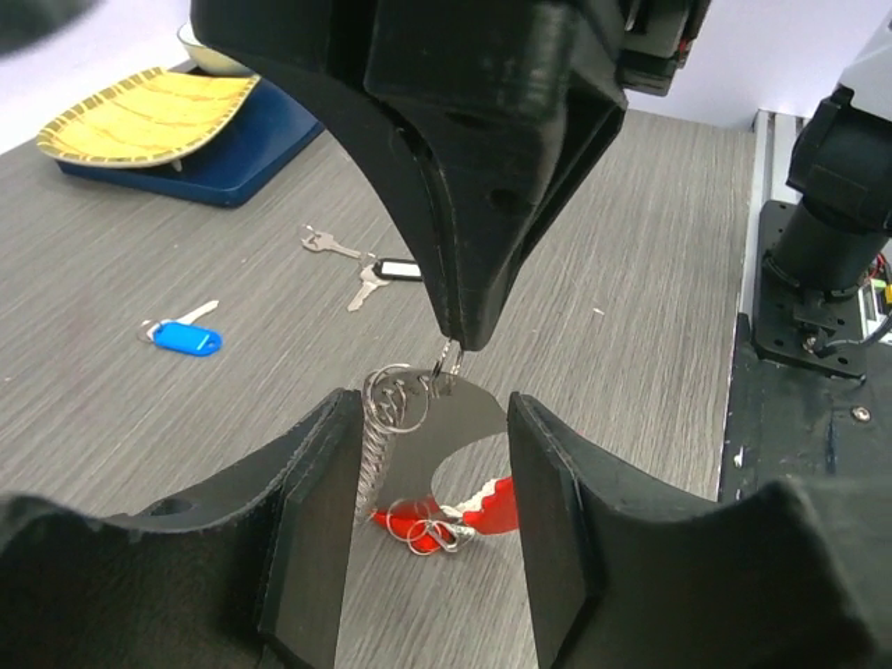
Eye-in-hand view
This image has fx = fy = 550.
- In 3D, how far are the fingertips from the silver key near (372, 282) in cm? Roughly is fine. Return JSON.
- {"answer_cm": 28}
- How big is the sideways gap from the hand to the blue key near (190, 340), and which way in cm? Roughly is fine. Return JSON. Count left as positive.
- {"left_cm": 17}
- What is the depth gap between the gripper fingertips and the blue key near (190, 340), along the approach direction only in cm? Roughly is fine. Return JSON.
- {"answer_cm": 16}
